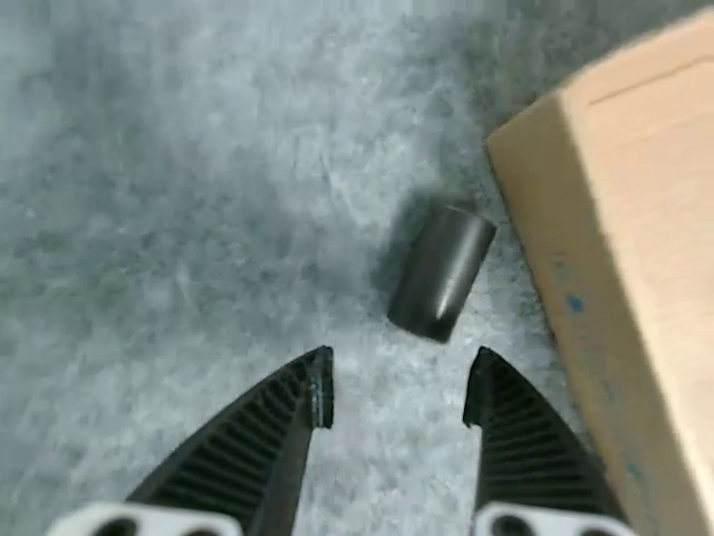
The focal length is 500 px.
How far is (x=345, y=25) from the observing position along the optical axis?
140mm

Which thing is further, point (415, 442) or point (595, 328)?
point (415, 442)

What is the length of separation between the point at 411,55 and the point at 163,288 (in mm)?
94

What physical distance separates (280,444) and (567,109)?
81 mm

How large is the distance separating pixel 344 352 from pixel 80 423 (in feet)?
0.245

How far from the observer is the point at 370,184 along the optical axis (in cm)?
14.1

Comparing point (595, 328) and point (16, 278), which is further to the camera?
point (16, 278)

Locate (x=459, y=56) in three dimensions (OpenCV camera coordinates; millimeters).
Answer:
(25, -59, 141)

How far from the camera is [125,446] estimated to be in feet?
0.457

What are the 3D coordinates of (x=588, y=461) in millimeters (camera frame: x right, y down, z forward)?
(38, 33, 87)

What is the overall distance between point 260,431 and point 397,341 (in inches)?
2.18

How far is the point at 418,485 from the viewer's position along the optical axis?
0.470ft

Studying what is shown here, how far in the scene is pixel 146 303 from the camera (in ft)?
0.457

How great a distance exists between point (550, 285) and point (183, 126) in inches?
4.23

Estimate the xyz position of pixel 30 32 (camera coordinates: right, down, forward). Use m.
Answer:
(-0.092, -0.064, 0.136)

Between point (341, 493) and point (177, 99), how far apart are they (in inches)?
4.65

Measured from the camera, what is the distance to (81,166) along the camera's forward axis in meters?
0.138

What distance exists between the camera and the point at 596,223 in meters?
0.095

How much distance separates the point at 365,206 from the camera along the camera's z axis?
0.141 meters

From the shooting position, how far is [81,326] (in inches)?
5.46
